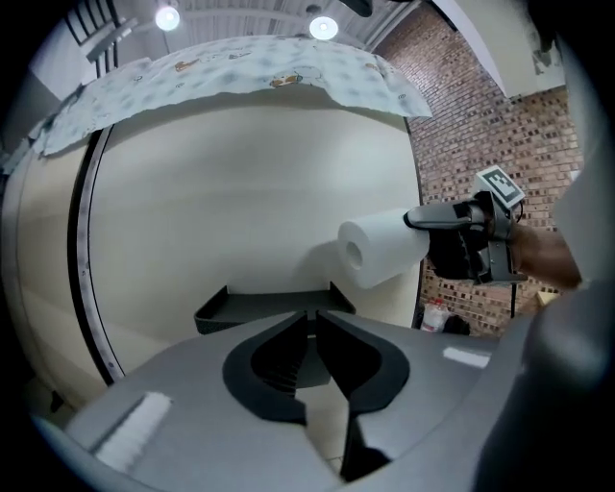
Query: Quick one: depth of the spot at pixel [400, 151], in cm? Roughly is fine.
Result: 27
Query: Is the spot at pixel [397, 156] further back in the scene than the spot at pixel [234, 228]?
Result: yes
Query: Depth reading at the spot at pixel [308, 199], in cm? Roughly is fine.
Result: 24
Query: The spot at pixel [372, 181] — depth, in cm? Roughly is fine.
Result: 26
Query: How far does the spot at pixel [403, 178] sit from the spot at pixel [397, 156], in cm? Roughly is fine.
Result: 5
Query: distance camera the spot at pixel [403, 178]
Answer in cm. Roughly is fine.
Result: 27
Query: Checking: how far is the spot at pixel [305, 142] from my camera right now, in cm? Roughly is fine.
Result: 24
